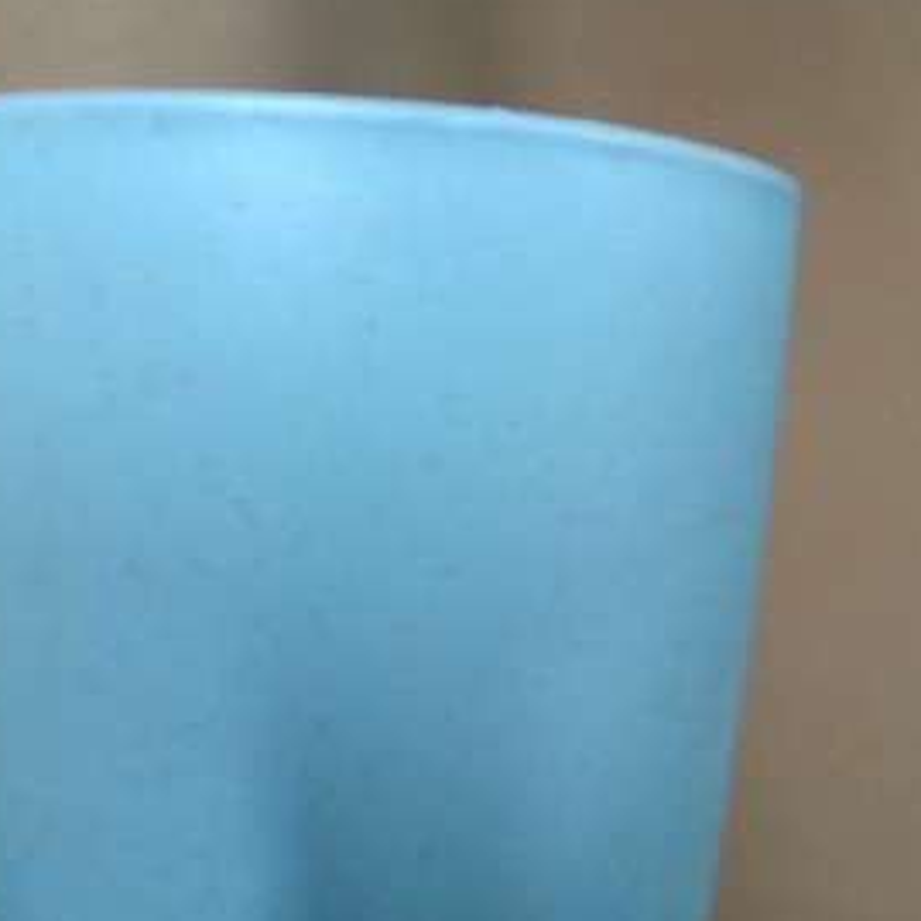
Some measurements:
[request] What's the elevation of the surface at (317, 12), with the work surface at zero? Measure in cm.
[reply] 0.0cm
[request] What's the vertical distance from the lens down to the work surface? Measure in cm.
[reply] 47.3cm
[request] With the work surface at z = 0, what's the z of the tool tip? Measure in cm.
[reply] 29.8cm
